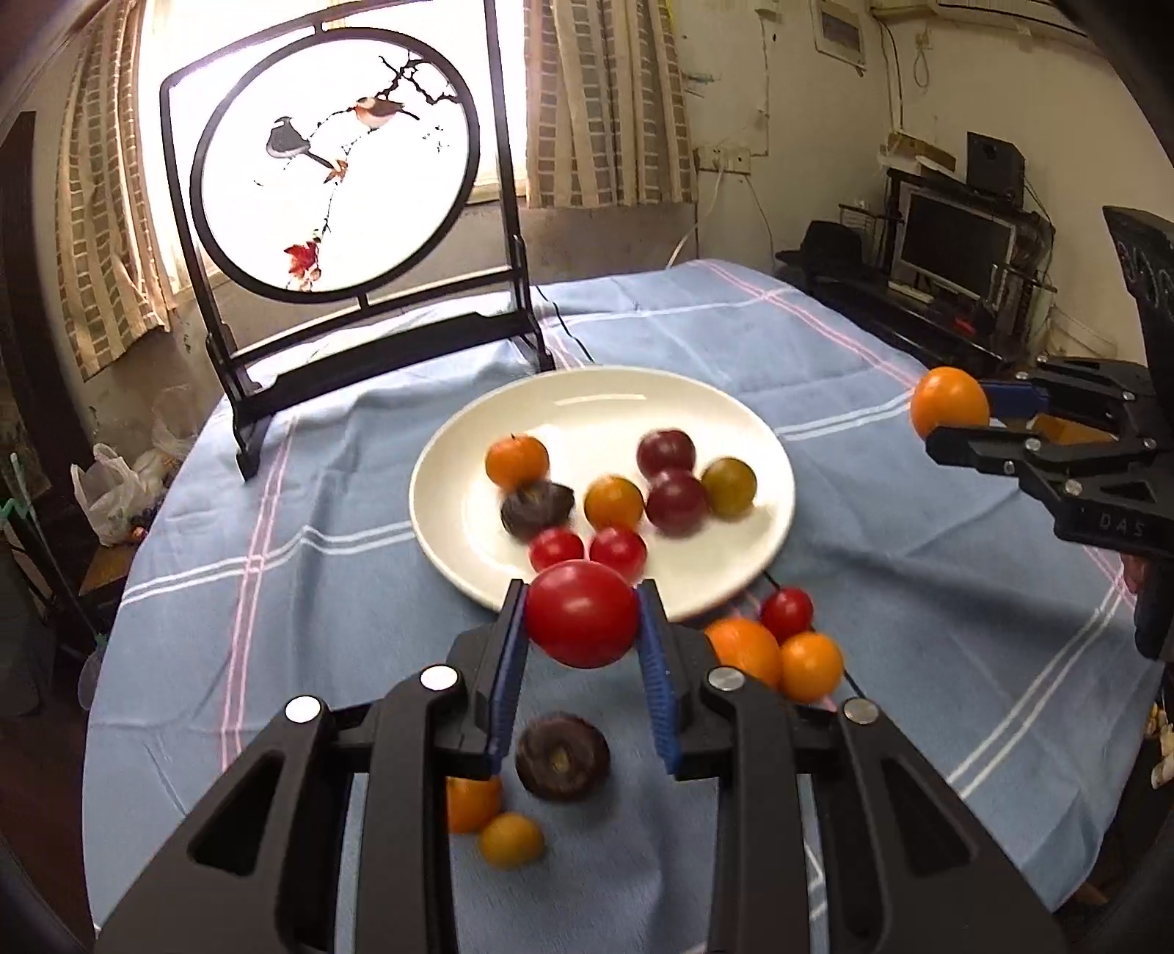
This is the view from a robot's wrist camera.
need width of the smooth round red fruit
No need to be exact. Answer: 3 centimetres.
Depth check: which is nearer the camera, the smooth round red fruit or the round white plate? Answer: The smooth round red fruit.
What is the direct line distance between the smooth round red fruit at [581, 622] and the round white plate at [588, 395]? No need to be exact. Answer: 30 centimetres.
